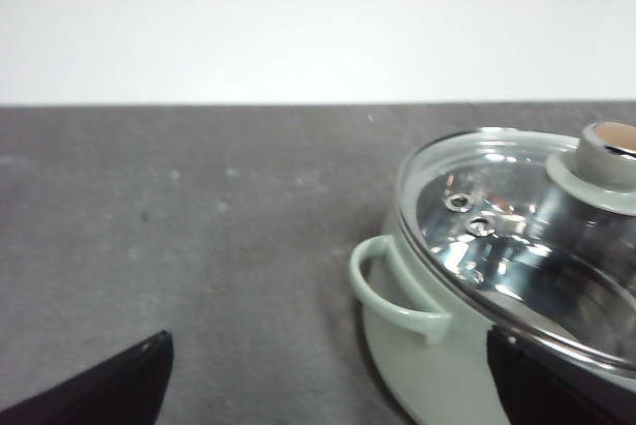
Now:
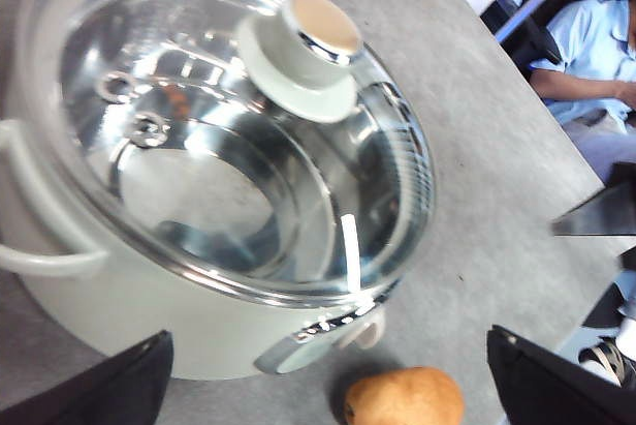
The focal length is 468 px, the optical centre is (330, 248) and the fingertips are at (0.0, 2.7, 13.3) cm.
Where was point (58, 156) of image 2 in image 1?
[419, 244]
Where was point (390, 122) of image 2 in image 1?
out of view
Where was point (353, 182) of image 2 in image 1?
out of view
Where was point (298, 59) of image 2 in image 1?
[607, 167]
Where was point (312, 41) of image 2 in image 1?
[618, 150]
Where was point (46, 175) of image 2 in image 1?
[410, 260]
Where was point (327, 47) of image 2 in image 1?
[634, 151]
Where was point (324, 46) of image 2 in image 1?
[630, 151]
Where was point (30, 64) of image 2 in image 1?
[402, 196]
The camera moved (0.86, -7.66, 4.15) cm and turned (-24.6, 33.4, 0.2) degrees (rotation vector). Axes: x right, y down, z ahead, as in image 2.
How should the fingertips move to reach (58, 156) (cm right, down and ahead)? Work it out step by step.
Match in image 1: (419, 244)
Lens distortion: small
Corrected for the turn = (419, 244) rotated by (24.6, -33.4, -0.2) degrees = (123, 14)
Disparity in y = 14 − 156 = -142 px
Pixels from centre = 14 − 248 = -234 px
Depth = (focal length × move down − pixels from centre × move ahead) / disparity = (468 × (-7.66) − (-234) × 4.15) / (-142) = (-3584.88 − (-971.1)) / (-142) = -2613.78 / (-142) = 18.4 cm
Right of the camera = (x − centre x) × depth / focal length = (58 − 330) × 18.4 / 468 = -10.7 cm
Down from the camera = (y − centre y) × depth / focal length = (156 − 248) × 18.4 / 468 = -3.6 cm
Offset = (right, down, depth) − fingertips = (-10.7, -3.6, 18.4) − (0.0, 2.7, 13.3) = (-10.7, -6.3, 5.1) cm
If I closed now, would that point be between the fingertips? no
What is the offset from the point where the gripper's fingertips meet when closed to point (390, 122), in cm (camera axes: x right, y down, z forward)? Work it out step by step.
Match in image 1: out of view, so can't triangulate
Depth ≈ 34.0 cm
Right of the camera = (x − centre x) × depth / focal length = (390 − 330) × 34.0 / 468 = 4.4 cm
Down from the camera = (y − centre y) × depth / focal length = (122 − 248) × 34.0 / 468 = -9.2 cm
Offset = (right, down, depth) − fingertips = (4.4, -9.2, 34.0) − (0.0, 2.7, 13.3) = (4.4, -11.9, 20.7) cm
If I closed now, would that point be between the fingertips? no
